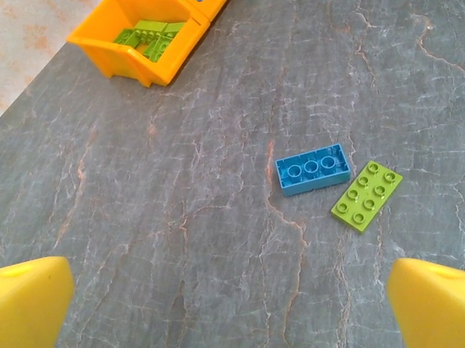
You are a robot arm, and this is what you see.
Q1. To extend this photo's scene beyond the gripper, continuing away from the lime green lego at (376, 183), should I add canvas on the right or left edge?
A1. left

Q2. If the robot was trying to centre the blue lego at (323, 167), did its aim overshoot to the left?
A2. yes

